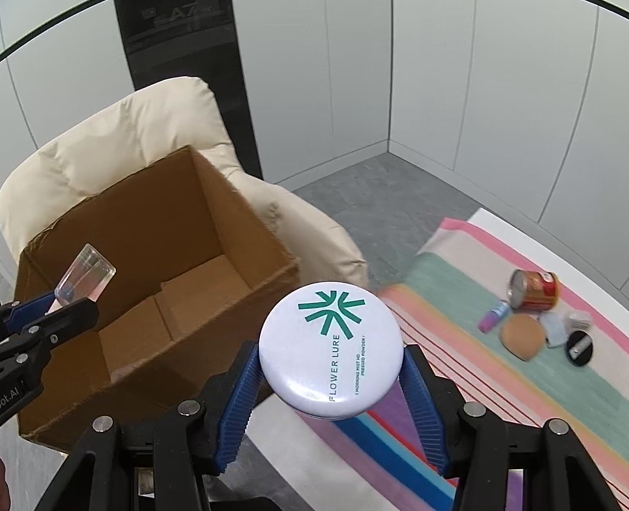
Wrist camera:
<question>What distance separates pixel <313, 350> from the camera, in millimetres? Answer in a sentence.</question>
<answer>The depth of pixel <313, 350> is 100 mm.</answer>
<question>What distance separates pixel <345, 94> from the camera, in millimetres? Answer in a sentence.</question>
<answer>The depth of pixel <345, 94> is 1208 mm.</answer>
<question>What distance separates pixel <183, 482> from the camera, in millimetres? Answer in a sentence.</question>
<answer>The depth of pixel <183, 482> is 44 mm.</answer>
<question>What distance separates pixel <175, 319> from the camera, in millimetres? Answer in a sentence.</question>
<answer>The depth of pixel <175, 319> is 434 mm.</answer>
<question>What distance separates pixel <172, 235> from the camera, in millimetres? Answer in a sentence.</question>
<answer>The depth of pixel <172, 235> is 434 mm.</answer>
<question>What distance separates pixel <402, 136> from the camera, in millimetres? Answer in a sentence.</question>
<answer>The depth of pixel <402, 136> is 1435 mm.</answer>
